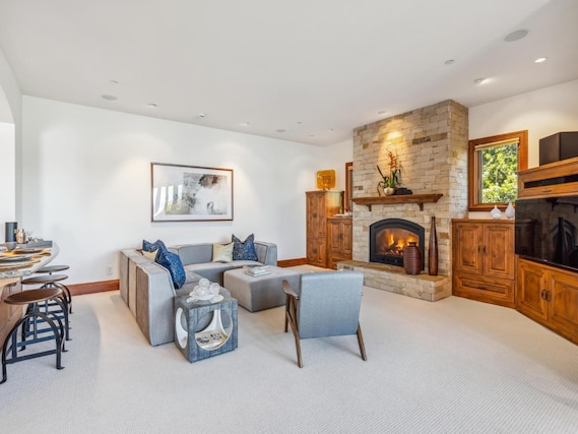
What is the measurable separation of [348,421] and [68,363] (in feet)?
7.93

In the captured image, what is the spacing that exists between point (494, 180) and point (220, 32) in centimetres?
437

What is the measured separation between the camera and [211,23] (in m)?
2.78

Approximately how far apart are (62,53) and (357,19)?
3022 mm

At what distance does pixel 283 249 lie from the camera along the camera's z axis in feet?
23.7

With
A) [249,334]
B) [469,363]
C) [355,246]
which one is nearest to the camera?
[469,363]

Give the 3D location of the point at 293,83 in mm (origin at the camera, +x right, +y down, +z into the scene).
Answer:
(54, -1740, 4065)

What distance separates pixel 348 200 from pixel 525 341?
4461 mm

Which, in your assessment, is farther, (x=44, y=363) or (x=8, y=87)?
(x=8, y=87)

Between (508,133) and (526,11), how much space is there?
2.31 meters

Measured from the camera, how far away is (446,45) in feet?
10.2

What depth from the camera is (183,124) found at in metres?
5.80

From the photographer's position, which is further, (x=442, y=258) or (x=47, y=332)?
(x=442, y=258)

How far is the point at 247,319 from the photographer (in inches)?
150

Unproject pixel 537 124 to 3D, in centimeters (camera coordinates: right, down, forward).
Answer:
(341, -127, 423)

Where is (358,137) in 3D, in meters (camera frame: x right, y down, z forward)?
(1.36, -1.56, 6.11)

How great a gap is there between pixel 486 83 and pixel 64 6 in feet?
15.2

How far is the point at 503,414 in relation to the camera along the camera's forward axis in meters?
2.01

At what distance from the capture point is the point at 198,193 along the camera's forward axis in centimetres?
594

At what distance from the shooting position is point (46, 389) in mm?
2322

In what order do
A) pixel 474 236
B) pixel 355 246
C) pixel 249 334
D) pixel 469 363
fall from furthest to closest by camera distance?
pixel 355 246 → pixel 474 236 → pixel 249 334 → pixel 469 363

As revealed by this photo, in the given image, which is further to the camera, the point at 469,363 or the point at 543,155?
the point at 543,155

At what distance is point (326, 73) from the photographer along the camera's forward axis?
3766mm
